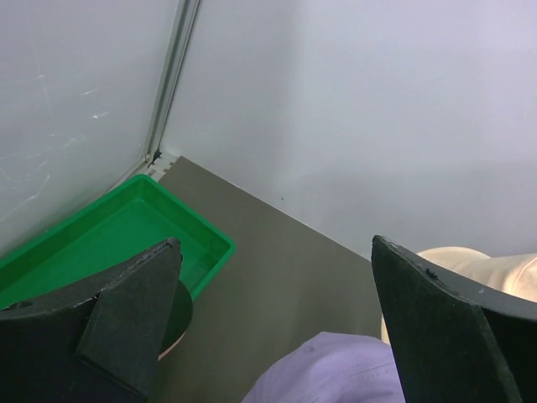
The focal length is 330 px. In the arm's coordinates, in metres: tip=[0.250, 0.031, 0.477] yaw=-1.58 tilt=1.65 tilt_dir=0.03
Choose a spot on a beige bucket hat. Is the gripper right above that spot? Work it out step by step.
Beige bucket hat: at (470, 264)
Where the gripper would land: below the picture
Offset right in the picture ≈ 0.309 m
Offset up in the picture ≈ 0.137 m
Picture right, in the arm's axes = (cos(yaw), sin(yaw)) = (cos(-1.58), sin(-1.58)) = (-0.009, -1.000)
Picture up, in the arm's axes = (-sin(yaw), cos(yaw)) = (1.000, -0.009)
Move = offset right * picture right + offset up * picture up = 0.309 * (-0.009, -1.000) + 0.137 * (1.000, -0.009) = (0.134, -0.310) m
Target = tip + move = (0.250, 0.031) + (0.134, -0.310) = (0.384, -0.279) m
Length of the move = sqrt(0.134^2 + (-0.310)^2) = 0.338 m
Lined up (within 0.02 m)? 0.338 >= 0.02, so no
